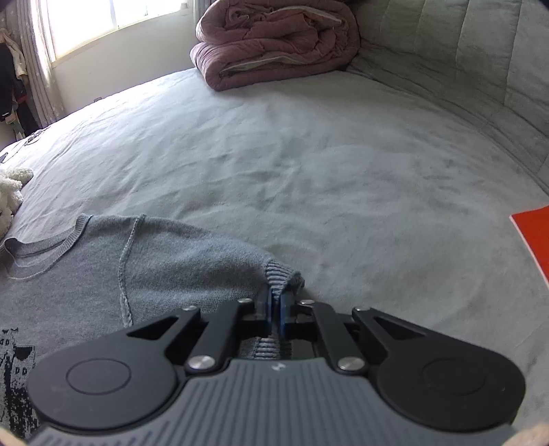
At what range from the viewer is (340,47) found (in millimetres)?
675

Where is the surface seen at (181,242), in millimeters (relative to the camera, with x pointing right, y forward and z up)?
(-82, 211, -12)

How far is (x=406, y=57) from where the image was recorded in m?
0.52

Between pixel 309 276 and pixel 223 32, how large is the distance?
742 millimetres

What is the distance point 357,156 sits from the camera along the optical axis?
32.8cm

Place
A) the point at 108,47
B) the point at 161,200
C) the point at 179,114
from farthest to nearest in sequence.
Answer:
the point at 108,47
the point at 179,114
the point at 161,200

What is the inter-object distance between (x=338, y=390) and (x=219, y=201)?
0.26 metres

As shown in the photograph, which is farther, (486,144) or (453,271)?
(486,144)

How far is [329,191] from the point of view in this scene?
0.28 metres

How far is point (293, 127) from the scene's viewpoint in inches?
15.93

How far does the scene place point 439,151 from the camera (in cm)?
32.4

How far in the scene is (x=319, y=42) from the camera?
65.7 cm

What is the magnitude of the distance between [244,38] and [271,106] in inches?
13.30

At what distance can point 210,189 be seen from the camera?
300 millimetres

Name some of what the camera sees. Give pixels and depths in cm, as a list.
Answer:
- pink quilt (275, 41): 61.8 cm
- grey padded headboard (463, 69): 37.0 cm

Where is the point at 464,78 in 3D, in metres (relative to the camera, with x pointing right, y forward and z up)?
(0.422, 0.380, 0.336)

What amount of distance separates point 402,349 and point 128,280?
0.21 metres

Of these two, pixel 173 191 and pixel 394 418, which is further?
pixel 173 191
